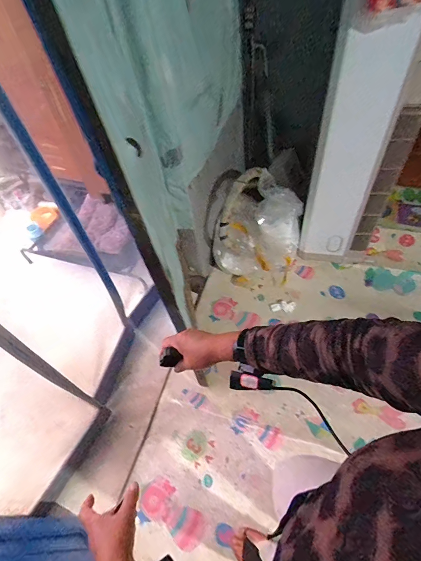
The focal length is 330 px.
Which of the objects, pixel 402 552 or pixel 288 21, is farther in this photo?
pixel 288 21

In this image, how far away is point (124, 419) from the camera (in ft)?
4.701

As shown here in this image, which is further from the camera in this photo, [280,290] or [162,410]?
[280,290]

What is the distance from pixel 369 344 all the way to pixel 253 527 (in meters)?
1.181

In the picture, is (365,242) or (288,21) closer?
(288,21)

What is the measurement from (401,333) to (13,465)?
5.338 ft

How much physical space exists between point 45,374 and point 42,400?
435 mm

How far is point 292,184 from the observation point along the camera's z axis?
2069 millimetres

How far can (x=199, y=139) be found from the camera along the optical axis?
131.7 centimetres

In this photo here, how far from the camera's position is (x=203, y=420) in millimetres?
1434

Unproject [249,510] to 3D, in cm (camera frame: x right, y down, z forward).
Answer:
(14.6, 86.1, 123.8)

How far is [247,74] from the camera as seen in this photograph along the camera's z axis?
65.89 inches

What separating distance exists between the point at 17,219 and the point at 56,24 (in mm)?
2126

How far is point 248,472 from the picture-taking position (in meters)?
1.298

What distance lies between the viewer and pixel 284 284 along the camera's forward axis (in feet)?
5.876

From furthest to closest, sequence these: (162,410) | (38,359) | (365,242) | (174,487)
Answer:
(365,242) > (162,410) > (174,487) > (38,359)

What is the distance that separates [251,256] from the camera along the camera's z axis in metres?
1.636

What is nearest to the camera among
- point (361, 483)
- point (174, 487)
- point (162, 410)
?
point (361, 483)

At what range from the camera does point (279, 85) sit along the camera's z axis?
5.307ft

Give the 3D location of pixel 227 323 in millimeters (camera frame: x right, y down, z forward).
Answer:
(87, 223, 1728)

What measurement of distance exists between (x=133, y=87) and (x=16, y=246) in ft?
4.926

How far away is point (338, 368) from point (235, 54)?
4.928ft

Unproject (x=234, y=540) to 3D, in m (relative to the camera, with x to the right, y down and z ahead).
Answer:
(0.087, 0.931, 1.184)
